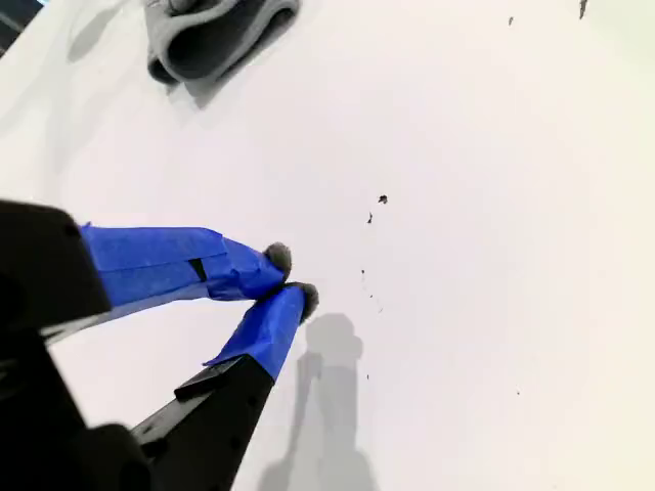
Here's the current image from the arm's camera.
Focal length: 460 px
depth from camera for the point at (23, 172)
Approximately 13.7 inches.

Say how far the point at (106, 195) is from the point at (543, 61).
Approximately 9.1 inches.

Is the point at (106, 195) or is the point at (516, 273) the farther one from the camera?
The point at (106, 195).

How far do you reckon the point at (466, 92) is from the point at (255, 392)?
Approximately 4.6 inches.

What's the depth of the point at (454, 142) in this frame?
Approximately 6.0 inches.

